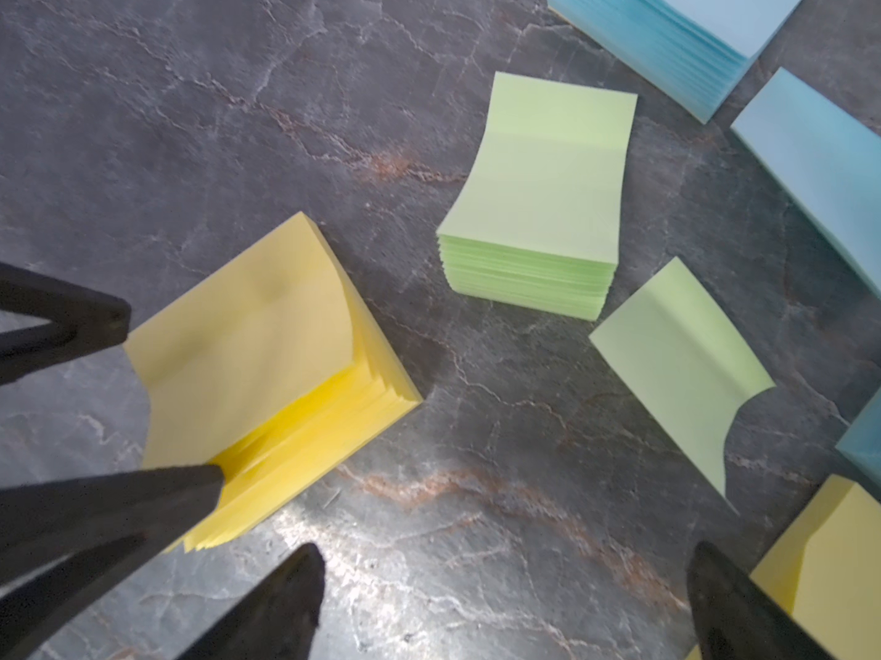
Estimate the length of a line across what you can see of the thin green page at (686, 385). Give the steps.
Physical size ≈ 4.0 cm
Endpoints: (652, 415), (743, 338)
Size in the image = √((743 − 652)² + (415 − 338)²) = 119 px
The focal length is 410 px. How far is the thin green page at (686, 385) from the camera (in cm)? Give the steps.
Depth = focal length × physical size ÷ size in the image = 410 × 4.0 ÷ 119 = 13.8 cm
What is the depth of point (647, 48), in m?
0.15
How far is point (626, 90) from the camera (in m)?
0.16
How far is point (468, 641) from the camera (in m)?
0.14
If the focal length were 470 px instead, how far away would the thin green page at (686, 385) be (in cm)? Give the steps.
Depth = focal length × physical size ÷ size in the image = 470 × 4.0 ÷ 119 = 15.8 cm
